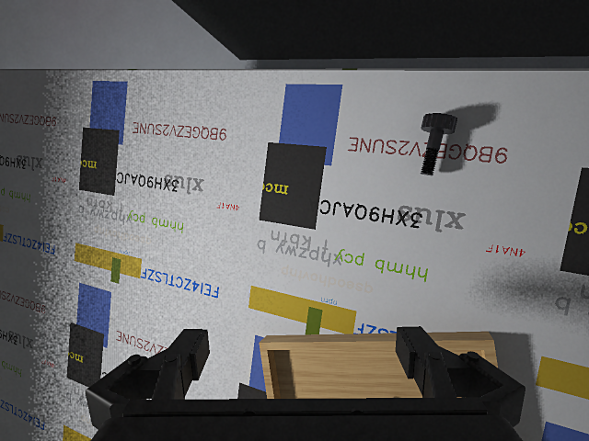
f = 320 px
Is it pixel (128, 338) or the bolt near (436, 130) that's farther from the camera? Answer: pixel (128, 338)
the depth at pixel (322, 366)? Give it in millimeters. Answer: about 232 mm
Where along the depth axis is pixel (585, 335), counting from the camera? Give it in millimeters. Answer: about 182 mm
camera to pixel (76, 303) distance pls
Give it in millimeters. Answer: about 318 mm
